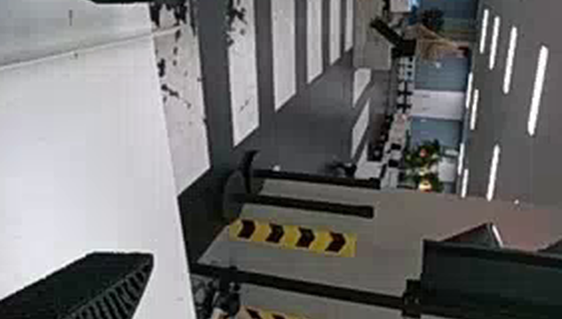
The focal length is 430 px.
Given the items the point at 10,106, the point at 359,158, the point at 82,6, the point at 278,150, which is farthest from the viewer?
the point at 359,158

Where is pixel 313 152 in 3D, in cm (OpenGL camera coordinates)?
(36.3, 7.9, -468.9)

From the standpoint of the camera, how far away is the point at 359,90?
726.0 cm

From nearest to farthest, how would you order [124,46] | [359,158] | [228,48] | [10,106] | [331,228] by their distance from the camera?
1. [10,106]
2. [124,46]
3. [228,48]
4. [331,228]
5. [359,158]

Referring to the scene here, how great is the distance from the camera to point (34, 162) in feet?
1.50

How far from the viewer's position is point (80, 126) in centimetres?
50.9

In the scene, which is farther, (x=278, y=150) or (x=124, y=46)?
(x=278, y=150)

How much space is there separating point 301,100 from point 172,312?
3.45m

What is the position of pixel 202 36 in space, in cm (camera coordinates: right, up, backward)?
(-40.0, 63.0, -221.1)

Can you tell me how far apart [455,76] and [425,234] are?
13122 mm

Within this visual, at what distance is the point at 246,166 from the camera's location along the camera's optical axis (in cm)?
295.4

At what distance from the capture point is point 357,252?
2593 millimetres

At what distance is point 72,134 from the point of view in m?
0.50

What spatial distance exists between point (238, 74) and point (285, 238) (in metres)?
1.05

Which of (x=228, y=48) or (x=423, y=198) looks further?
(x=423, y=198)

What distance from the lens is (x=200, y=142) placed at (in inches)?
91.66

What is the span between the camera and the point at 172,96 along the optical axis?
202.3 cm

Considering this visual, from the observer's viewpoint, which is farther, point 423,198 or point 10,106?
point 423,198

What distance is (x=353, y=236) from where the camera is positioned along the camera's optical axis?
2.58 m

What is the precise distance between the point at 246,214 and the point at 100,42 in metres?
2.47

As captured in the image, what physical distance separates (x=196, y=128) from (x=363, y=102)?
605.6 centimetres

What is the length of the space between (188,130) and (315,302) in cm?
137.9

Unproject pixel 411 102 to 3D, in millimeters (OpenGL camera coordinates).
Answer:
(4661, 2026, -15003)
